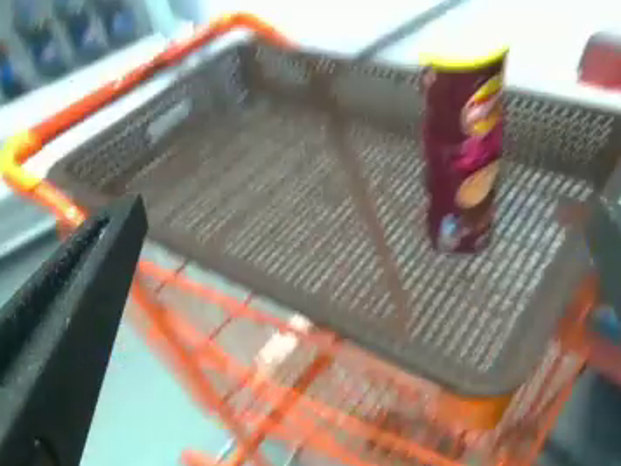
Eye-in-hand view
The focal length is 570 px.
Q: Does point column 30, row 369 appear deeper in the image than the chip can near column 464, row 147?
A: no
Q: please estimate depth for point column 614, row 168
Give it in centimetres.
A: about 53.3 cm
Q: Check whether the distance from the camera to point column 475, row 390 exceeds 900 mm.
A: no
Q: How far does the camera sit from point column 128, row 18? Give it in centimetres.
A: about 191.8 cm
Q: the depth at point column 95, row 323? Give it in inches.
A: about 3.9 in
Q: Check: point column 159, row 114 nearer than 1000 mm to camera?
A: yes
